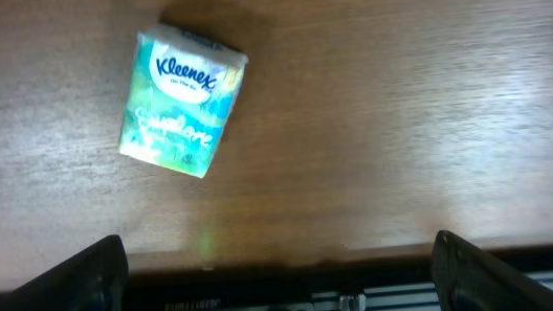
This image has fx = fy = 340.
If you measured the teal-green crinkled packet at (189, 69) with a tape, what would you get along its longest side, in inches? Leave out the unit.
2.8
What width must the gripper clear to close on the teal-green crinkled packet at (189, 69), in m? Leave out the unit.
0.050
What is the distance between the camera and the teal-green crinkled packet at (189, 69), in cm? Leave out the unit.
15.9
